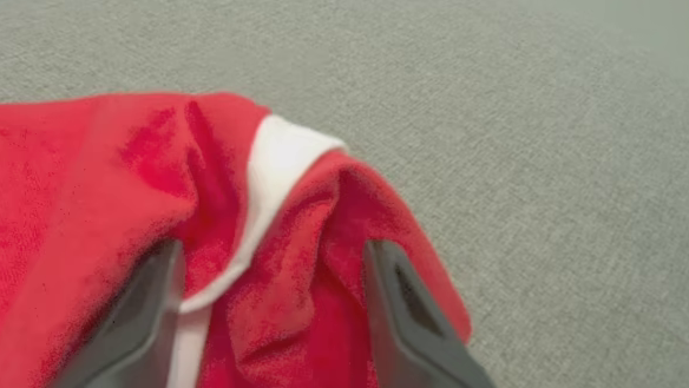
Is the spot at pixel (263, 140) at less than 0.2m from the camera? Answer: yes
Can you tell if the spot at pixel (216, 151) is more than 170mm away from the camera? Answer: no
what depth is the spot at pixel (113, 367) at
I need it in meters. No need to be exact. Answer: 0.07m
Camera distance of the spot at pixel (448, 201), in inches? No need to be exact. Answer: 9in
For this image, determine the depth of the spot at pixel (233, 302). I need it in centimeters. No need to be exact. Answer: 10cm
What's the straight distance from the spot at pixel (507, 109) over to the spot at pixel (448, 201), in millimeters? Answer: 89mm
